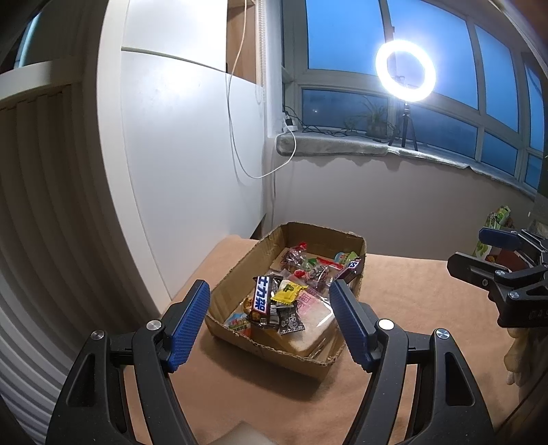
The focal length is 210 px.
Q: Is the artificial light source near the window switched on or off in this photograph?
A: It is switched on and glows bright white.
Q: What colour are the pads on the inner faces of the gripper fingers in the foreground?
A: The pads are blue.
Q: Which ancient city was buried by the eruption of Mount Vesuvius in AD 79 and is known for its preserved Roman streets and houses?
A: The city was Pompeii.
Q: nearer the camera? the spot at pixel 333,373 or the spot at pixel 414,137
A: The spot at pixel 333,373 is closer.
Q: quick q: the spot near 262,300 farther from cam than the spot at pixel 328,100? Reply YES or NO.
A: NO
Q: Distance of the spot near 262,300 relative to the small yellow sachet near 288,293 (cm)?
A: Around 3.2 centimetres.
Q: What's the z-distance of the small yellow sachet near 288,293 from the camera (cm)?
A: 24.9 centimetres from the camera.
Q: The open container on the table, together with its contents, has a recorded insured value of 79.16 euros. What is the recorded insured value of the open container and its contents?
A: 79.16 euros
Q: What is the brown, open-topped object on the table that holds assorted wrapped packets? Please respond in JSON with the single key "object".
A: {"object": "cardboard box"}
